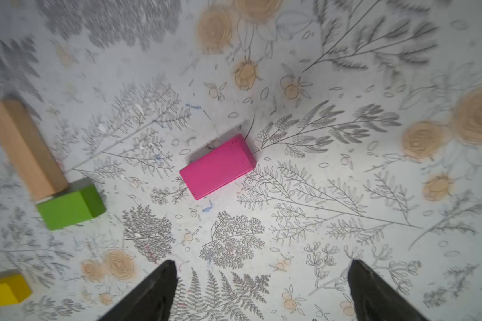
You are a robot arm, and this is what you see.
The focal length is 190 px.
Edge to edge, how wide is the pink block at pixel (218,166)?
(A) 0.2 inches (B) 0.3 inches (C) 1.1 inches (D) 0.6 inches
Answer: (C)
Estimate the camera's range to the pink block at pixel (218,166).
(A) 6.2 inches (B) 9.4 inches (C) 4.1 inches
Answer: (A)
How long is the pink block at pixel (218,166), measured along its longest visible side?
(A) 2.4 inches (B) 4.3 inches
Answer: (A)
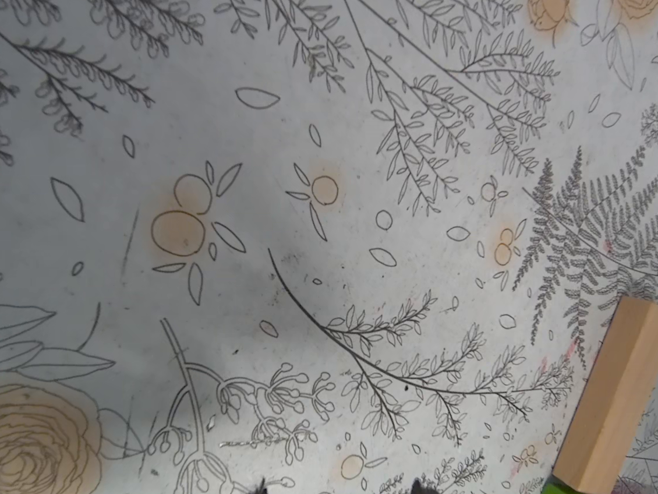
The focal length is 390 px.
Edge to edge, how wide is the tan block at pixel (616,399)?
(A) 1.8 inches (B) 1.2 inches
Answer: (B)
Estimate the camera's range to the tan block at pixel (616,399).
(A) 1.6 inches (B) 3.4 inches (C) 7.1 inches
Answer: (C)
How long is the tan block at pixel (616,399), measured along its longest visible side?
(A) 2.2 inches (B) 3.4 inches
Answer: (B)
